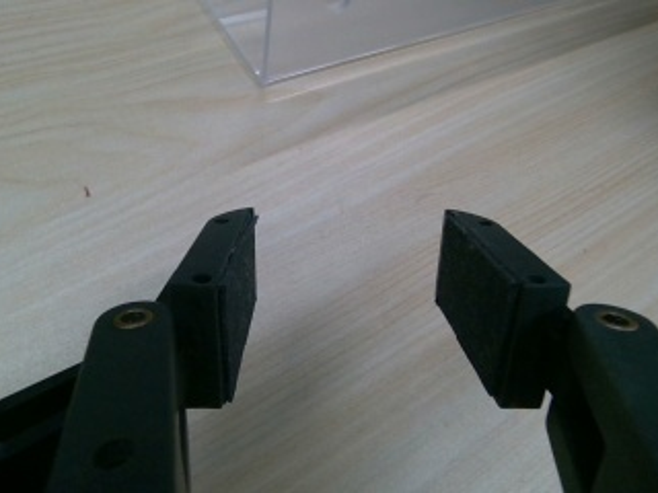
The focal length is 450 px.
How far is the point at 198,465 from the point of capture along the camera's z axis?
0.364 feet

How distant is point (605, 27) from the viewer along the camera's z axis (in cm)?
24.9

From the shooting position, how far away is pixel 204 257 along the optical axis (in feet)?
0.276

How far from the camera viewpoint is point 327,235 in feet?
0.494

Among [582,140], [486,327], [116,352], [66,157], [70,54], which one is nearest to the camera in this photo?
[116,352]

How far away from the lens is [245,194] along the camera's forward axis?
5.99 inches

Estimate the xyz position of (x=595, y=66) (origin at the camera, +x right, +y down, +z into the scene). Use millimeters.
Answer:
(136, -92, 229)

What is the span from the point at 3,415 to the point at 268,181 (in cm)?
10.9

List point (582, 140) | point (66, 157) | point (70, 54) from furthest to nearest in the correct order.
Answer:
point (582, 140) > point (70, 54) > point (66, 157)

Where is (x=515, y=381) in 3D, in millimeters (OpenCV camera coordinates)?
(33, 24, 81)

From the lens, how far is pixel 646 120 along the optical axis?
21.5 centimetres

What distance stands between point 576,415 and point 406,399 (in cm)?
6.4

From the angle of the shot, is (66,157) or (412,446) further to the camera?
(66,157)

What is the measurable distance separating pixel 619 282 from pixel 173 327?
0.526ft

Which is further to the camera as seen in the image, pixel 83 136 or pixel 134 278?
pixel 83 136

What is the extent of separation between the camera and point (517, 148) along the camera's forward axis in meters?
0.189

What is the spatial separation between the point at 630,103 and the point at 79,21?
252mm

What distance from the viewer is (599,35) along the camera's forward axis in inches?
9.60

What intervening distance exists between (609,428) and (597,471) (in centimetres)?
1.0

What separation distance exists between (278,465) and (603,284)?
13.0cm

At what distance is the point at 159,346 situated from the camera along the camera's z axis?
0.211 feet

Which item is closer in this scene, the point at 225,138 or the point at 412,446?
the point at 412,446

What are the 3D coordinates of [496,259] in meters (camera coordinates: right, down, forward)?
(0.031, 0.002, 0.084)
